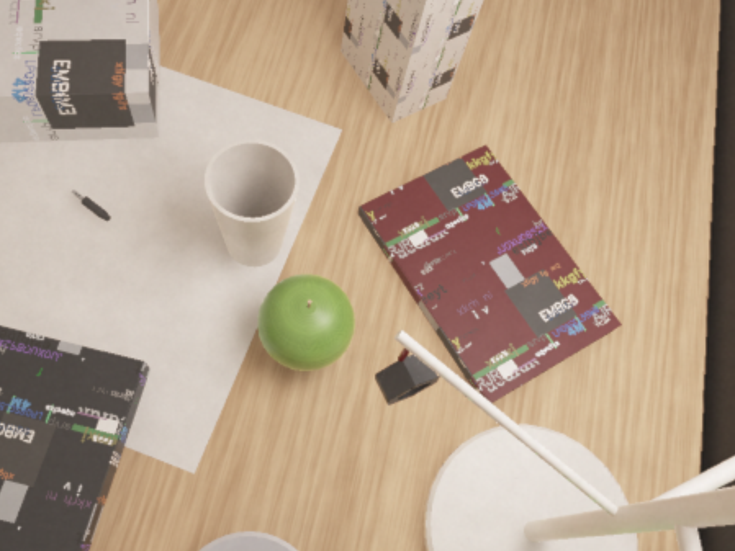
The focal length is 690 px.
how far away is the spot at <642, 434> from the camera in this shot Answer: 563 mm
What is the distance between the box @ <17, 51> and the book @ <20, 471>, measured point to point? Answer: 338 mm
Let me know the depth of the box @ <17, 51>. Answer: 551 mm
